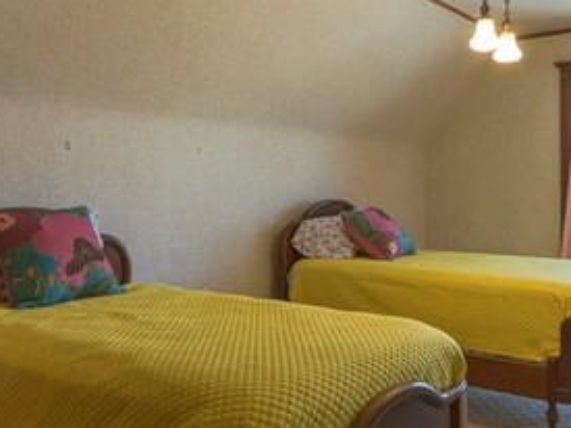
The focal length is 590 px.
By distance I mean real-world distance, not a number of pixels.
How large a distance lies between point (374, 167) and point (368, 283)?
1.74 m

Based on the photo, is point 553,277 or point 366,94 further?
point 366,94

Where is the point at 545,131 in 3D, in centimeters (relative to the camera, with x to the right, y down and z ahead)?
(219, -69, 471)

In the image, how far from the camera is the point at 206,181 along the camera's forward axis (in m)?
3.88

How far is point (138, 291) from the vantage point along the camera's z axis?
285cm

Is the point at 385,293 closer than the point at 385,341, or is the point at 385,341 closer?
the point at 385,341

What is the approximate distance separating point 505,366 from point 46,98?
268cm

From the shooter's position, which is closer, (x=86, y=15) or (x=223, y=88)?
(x=86, y=15)

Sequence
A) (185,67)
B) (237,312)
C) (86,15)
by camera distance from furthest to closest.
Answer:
(185,67) → (86,15) → (237,312)

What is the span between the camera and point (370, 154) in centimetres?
504

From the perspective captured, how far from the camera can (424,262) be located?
373cm

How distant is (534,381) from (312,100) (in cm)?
243

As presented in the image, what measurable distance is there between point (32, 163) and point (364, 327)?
6.55 ft

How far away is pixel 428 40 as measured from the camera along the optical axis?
14.5 ft

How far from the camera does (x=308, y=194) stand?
14.8 ft

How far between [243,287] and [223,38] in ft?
5.33

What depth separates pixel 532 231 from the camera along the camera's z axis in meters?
4.80

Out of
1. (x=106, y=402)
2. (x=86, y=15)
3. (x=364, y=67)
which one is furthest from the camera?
(x=364, y=67)

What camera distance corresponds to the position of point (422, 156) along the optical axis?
220 inches

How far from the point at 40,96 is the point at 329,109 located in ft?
6.55

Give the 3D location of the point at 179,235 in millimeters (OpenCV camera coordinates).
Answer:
(-601, 129, 3731)

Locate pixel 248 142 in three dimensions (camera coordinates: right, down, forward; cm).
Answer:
(-22, -49, 412)

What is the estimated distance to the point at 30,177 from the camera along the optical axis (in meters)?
3.14
